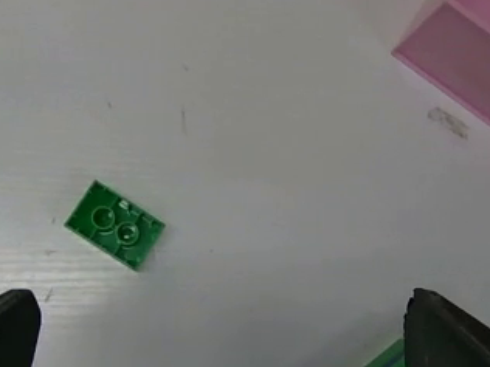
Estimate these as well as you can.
Need to know how long the lone green brick at (117, 223) is before moving on. [inches] No need to be exact. Answer in JSON.
Answer:
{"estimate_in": 2}
Need depth of the lone green brick at (117, 223) from the camera. [inches] No need to be exact. Answer in JSON.
Answer:
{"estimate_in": 14}
Does the lone green brick at (117, 223) measure less than 0.59 inches from side to side? Answer in JSON.
Answer:
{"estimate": false}
